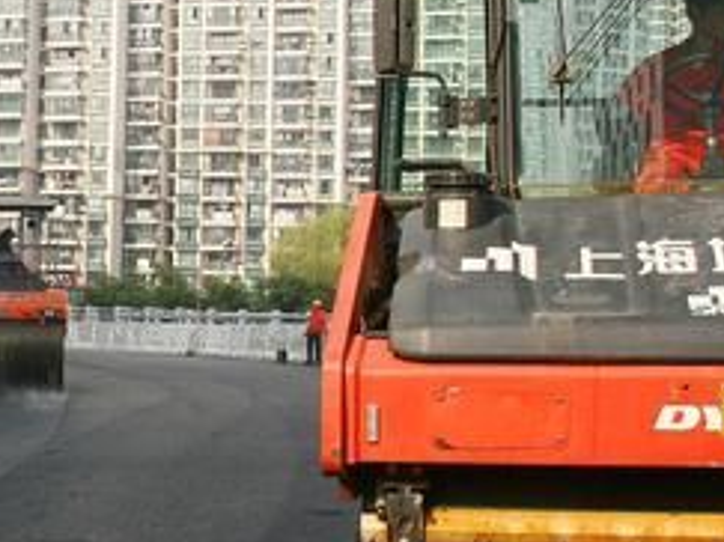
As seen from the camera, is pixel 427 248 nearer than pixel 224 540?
Yes

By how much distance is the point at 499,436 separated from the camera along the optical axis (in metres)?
3.15

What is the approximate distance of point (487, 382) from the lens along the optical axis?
3167 mm

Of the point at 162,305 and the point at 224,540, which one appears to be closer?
the point at 224,540

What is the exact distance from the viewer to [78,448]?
39.6 ft

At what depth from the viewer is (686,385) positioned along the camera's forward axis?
3160mm

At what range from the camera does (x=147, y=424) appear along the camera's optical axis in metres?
14.7

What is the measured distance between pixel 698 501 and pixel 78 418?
40.8 ft

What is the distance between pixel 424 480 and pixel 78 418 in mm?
12342

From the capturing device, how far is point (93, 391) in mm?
19786

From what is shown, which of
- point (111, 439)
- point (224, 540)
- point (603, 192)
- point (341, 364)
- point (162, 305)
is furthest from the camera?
point (162, 305)

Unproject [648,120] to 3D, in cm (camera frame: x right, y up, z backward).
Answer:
(82, 44, -439)

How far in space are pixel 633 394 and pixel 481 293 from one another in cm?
44

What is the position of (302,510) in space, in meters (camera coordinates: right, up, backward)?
(-0.36, -1.42, -8.64)

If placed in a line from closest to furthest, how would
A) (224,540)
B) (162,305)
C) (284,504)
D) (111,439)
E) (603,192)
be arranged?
(603,192) → (224,540) → (284,504) → (111,439) → (162,305)

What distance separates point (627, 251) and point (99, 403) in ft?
47.6

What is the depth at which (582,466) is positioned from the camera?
3143 mm

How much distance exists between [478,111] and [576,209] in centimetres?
74

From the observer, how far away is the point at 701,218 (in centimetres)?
371

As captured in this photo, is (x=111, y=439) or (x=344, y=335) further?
(x=111, y=439)

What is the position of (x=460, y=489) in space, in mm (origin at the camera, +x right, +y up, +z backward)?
(216, -489, -3301)

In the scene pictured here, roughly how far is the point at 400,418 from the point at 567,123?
1.54 m

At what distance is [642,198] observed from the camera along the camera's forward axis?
12.6ft
